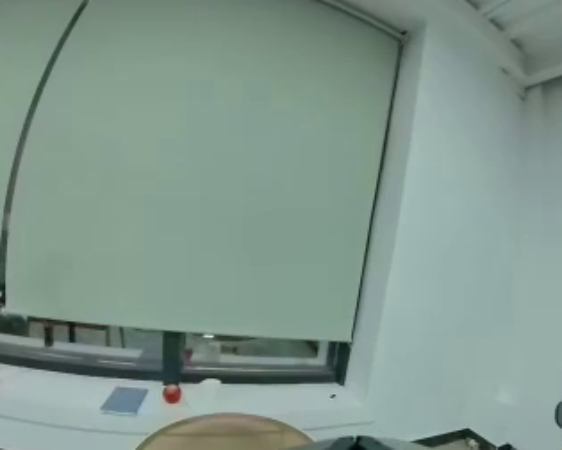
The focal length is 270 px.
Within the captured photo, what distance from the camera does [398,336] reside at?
1.14 meters

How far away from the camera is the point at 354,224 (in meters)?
1.37

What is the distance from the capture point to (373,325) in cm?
117.7

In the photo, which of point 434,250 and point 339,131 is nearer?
point 434,250

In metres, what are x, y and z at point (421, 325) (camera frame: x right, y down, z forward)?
(0.709, 0.492, 1.174)

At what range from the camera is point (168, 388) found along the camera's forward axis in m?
1.01

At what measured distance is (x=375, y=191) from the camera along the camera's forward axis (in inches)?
55.83

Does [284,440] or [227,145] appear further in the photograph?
[227,145]

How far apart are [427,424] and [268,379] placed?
3.276 feet

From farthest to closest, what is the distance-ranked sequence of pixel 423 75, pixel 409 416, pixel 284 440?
pixel 423 75
pixel 409 416
pixel 284 440

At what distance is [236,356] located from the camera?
1.42m

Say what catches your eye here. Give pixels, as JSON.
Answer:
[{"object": "window sill", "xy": [82, 393]}]

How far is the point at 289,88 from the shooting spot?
4.525 ft

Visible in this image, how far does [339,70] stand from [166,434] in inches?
70.98

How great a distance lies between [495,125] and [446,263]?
3.420 feet

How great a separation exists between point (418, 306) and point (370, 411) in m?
0.61

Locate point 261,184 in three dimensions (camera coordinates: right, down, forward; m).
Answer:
(-0.090, -0.182, 1.297)

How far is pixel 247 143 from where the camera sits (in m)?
1.31
